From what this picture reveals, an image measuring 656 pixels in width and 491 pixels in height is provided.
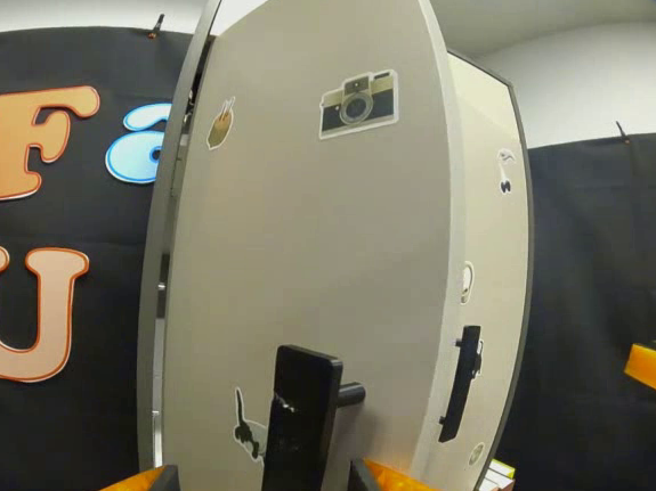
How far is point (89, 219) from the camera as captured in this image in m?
0.571

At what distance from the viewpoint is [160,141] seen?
652mm

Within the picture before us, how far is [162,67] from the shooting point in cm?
68.6

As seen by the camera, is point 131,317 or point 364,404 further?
point 131,317

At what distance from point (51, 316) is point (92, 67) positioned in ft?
2.050

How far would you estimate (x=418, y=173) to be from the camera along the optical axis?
0.152 m

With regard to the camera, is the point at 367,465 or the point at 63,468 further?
the point at 63,468

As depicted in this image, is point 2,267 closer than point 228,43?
No

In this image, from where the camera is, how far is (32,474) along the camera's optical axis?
0.425 meters

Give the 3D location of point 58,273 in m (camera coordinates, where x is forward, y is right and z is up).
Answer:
(0.531, -0.485, -0.041)

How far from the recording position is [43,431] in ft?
1.530

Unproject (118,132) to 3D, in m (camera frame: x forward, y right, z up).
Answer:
(0.615, -0.401, 0.277)

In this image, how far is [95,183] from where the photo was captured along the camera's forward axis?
22.94 inches

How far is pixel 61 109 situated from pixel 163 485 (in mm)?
796

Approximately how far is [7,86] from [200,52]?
1.947 feet

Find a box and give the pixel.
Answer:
[490,488]

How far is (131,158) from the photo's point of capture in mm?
623

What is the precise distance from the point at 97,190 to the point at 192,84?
0.393 metres
